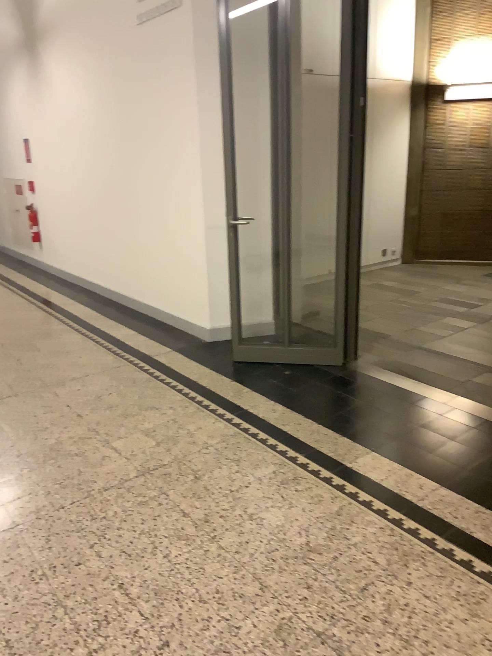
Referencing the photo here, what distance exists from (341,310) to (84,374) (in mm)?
1883

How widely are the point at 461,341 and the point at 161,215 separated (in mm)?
2691

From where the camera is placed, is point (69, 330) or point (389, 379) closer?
point (389, 379)

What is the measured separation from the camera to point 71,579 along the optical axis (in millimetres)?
2016

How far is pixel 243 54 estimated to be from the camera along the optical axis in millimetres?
4016

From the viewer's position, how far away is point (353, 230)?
12.2 ft

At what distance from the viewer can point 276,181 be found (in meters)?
3.77

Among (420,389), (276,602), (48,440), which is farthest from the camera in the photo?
(420,389)

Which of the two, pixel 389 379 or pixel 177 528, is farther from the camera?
pixel 389 379

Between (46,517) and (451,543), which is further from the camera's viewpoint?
(46,517)

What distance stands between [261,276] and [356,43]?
181cm

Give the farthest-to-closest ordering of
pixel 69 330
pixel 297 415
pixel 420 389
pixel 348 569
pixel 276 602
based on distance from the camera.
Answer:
pixel 69 330 > pixel 420 389 > pixel 297 415 > pixel 348 569 > pixel 276 602

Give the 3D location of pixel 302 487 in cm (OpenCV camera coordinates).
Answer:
(27, 77, 253)

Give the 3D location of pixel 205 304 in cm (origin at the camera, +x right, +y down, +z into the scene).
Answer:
(-33, -13, 450)

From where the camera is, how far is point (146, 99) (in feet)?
15.0

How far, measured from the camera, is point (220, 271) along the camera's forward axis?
14.4 feet

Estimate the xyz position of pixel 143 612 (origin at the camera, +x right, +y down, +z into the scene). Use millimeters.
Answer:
(-345, 993, 1862)

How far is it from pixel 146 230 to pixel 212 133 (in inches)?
51.0

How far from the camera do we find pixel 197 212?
431 cm

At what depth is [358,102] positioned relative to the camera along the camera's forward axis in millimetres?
3455

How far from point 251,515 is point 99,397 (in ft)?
5.18

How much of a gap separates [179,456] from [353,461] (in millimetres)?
884

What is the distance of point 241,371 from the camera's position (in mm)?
3877
